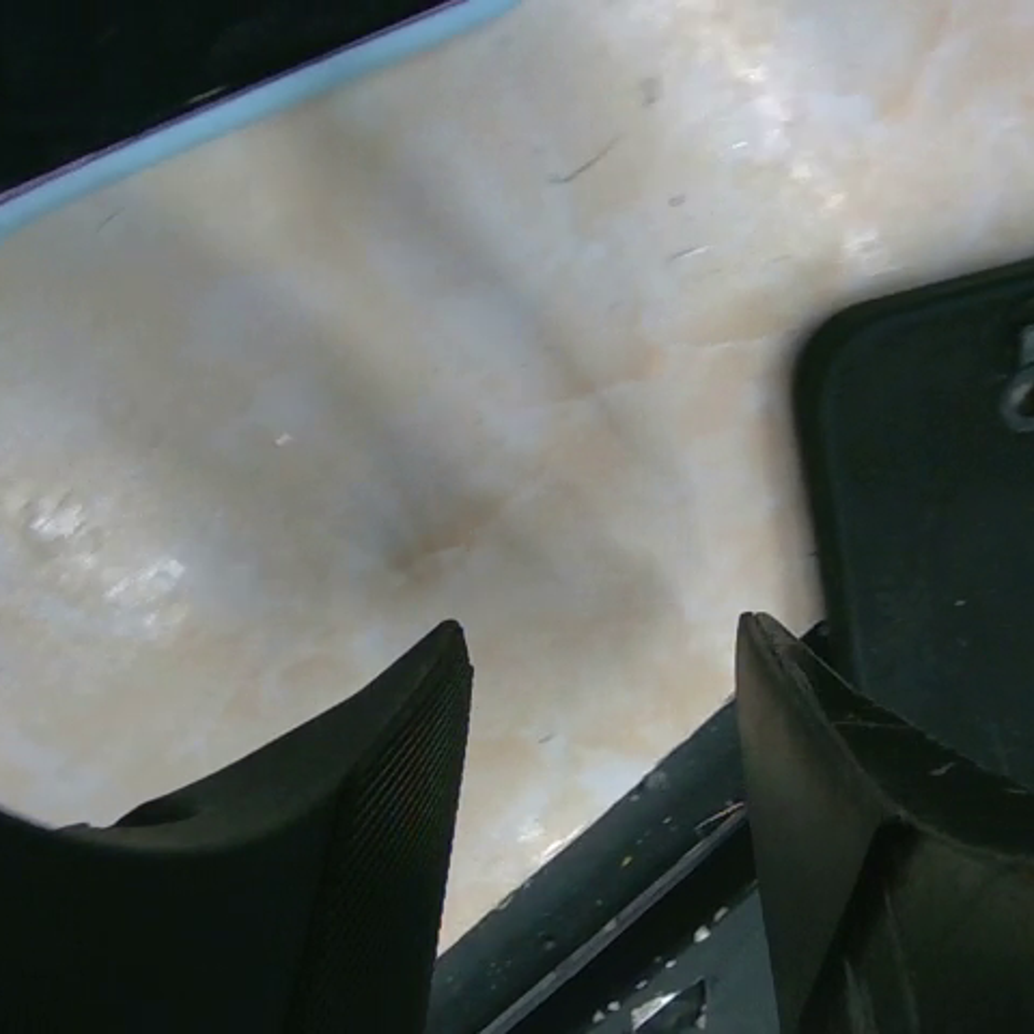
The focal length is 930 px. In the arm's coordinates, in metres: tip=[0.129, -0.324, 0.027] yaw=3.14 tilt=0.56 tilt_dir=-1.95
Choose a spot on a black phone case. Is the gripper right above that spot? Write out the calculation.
Black phone case: pixel (1011, 474)
Where the gripper would land: (583, 593)
Offset right in the picture ≈ 0.078 m
Offset up in the picture ≈ 0.018 m
Picture right, in the arm's axes = (cos(yaw), sin(yaw)) = (cos(3.14), sin(3.14)) = (-1.000, 0.002)
Picture up, in the arm's axes = (-sin(yaw), cos(yaw)) = (-0.002, -1.000)
Move = offset right × picture right + offset up × picture up = 0.078 × (-1.000, 0.002) + 0.018 × (-0.002, -1.000) = (-0.078, -0.018) m
New position = tip + move = (0.129, -0.324) + (-0.078, -0.018) = (0.051, -0.342) m
Distance to move = √((-0.078)² + (-0.018)²) = 0.080 m
Lined up (within 0.02 m)? 0.080 ≥ 0.02, so no
